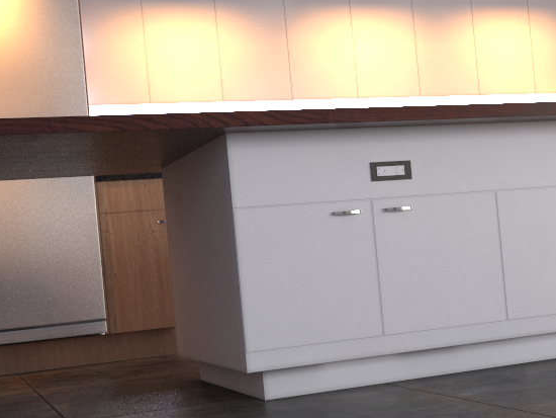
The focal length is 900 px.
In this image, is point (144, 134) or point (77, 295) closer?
point (144, 134)

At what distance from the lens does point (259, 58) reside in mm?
5960

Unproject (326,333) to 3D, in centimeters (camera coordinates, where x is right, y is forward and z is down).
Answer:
(17, 307, 43)

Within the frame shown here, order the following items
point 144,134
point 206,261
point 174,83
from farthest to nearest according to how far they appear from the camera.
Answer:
point 174,83 > point 206,261 > point 144,134

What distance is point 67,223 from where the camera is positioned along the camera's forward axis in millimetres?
4811

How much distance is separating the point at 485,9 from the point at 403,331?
13.4 ft

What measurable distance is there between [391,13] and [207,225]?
355 centimetres

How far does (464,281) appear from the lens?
3.29m

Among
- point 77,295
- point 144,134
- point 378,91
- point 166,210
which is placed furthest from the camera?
point 378,91

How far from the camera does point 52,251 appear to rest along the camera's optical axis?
4.76 m

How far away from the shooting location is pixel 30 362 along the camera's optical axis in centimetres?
478

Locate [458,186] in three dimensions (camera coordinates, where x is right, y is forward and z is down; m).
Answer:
(0.66, 3.31, -0.08)

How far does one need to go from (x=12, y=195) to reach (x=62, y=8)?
107cm

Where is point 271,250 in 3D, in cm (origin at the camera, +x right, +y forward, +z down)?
(-2, 303, 14)

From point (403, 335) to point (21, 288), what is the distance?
2.35 m

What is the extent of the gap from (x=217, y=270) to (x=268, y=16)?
3.20 m

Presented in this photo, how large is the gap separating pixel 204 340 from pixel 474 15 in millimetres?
4085

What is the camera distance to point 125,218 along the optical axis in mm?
4989

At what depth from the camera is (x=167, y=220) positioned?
3.81 meters

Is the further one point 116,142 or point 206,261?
point 206,261

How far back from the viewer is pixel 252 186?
9.91 feet

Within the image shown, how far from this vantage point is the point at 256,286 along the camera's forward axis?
9.82ft

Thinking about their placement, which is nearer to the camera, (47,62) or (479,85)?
(47,62)
